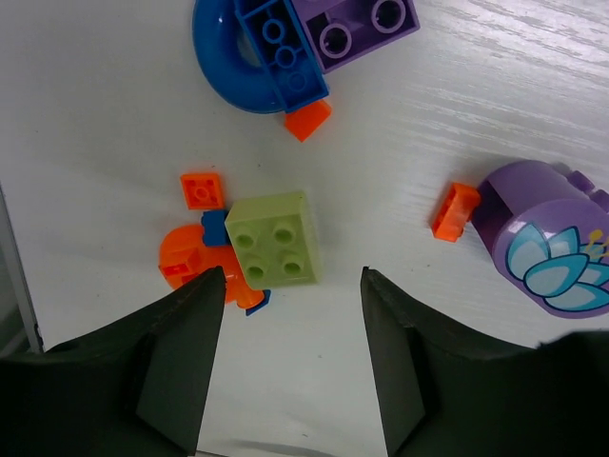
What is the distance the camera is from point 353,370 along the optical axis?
0.726ft

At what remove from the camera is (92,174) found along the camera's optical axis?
16.4 centimetres

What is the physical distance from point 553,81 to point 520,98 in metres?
0.011

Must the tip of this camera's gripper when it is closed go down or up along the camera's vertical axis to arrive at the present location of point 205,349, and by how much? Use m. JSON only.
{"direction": "down", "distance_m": 0.020}

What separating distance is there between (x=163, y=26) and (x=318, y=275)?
4.51 inches

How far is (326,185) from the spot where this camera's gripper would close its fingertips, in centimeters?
4.0

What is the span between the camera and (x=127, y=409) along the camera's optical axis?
0.068 metres

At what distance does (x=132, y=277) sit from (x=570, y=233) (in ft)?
0.643

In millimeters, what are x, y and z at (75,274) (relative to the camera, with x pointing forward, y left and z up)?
(199, 125, -25)

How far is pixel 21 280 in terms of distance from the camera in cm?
20.3

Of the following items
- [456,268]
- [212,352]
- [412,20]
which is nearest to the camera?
[412,20]

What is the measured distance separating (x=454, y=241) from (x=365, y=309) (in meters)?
0.055

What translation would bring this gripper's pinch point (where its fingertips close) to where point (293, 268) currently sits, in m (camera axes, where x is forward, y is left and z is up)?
(0.009, -0.001, 0.002)

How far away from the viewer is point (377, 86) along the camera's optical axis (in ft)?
0.439

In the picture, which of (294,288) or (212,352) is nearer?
(212,352)

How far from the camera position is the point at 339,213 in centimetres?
16.4

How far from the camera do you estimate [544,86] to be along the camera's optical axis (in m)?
0.129

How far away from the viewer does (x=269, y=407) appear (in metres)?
0.251

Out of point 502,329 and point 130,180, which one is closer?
point 130,180

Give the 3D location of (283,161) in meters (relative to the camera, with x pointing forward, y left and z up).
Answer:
(0.153, 0.010, 0.028)

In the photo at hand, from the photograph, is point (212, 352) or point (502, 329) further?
point (502, 329)

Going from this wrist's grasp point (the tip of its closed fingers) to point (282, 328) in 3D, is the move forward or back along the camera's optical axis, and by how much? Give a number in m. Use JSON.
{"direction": "forward", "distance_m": 0.058}

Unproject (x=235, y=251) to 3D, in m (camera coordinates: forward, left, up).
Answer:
(0.154, 0.030, -0.009)

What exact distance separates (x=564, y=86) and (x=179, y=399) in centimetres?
15.8

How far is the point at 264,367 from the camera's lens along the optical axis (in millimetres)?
227

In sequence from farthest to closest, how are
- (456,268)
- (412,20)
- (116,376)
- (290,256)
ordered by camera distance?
(456,268) → (290,256) → (412,20) → (116,376)

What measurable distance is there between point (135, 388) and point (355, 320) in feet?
0.463
